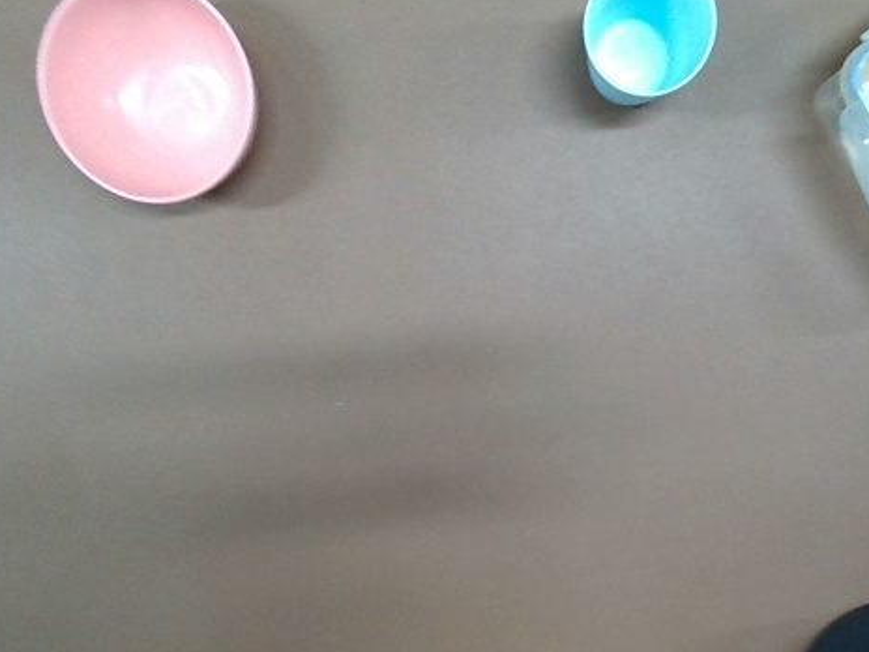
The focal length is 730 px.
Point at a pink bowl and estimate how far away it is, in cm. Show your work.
Location: (143, 68)
Edges: (40, 91), (253, 91)
Apparent size = 253 − 40 = 213 px
Physical size ≈ 13.3 cm
Depth = focal length × physical size / apparent size = 730 × 13.3 / 213 = 45.6 cm
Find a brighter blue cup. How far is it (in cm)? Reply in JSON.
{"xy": [650, 30], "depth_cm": 47.9}
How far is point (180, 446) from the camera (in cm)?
55.9
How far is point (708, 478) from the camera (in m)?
0.560
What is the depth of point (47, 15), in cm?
48.7
